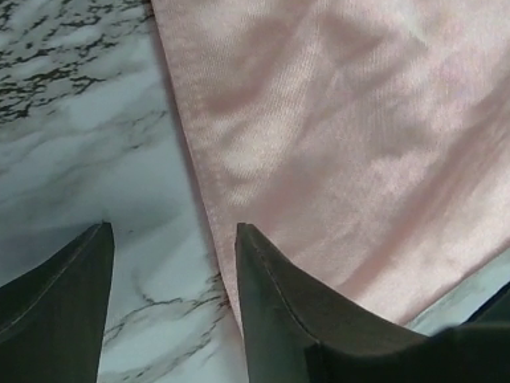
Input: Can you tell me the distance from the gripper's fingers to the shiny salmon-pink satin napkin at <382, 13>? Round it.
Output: 0.10 m
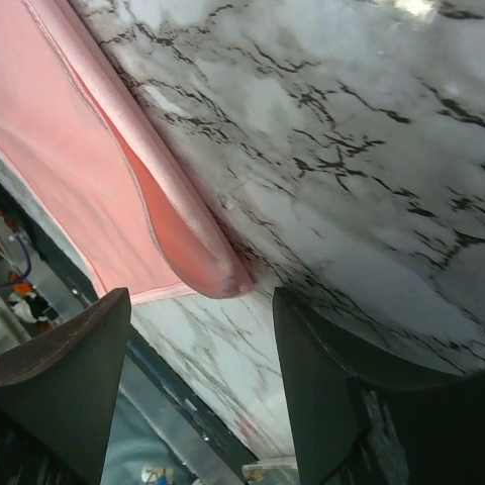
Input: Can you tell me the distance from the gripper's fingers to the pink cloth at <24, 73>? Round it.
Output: 0.15 m
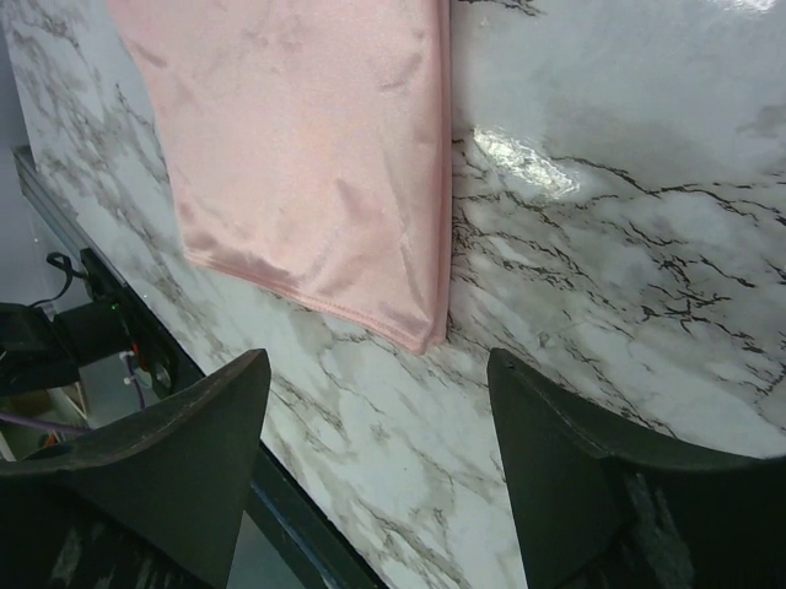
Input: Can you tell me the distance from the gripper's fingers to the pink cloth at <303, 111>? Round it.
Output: 0.15 m
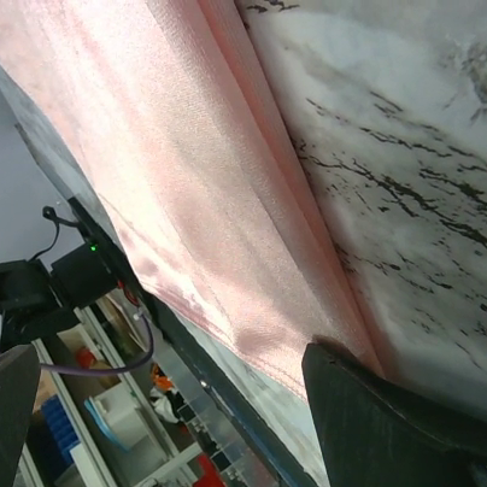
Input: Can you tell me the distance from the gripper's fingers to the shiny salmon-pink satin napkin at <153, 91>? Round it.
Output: 0.08 m
